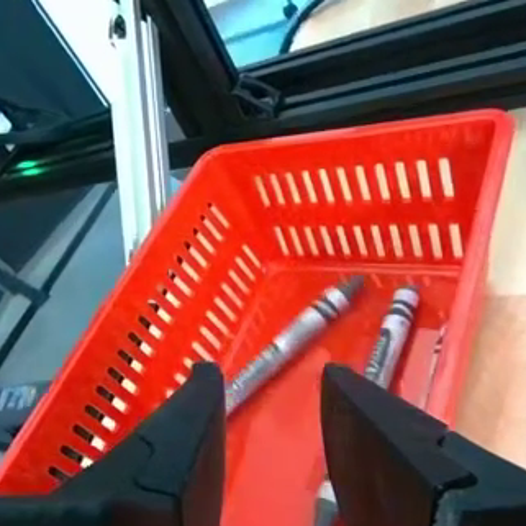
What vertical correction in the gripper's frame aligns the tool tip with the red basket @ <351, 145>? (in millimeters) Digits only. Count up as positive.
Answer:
40
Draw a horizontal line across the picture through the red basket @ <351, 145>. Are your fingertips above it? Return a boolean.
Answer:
false
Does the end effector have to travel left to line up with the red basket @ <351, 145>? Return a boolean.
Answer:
false
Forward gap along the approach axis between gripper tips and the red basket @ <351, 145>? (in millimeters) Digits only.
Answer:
92
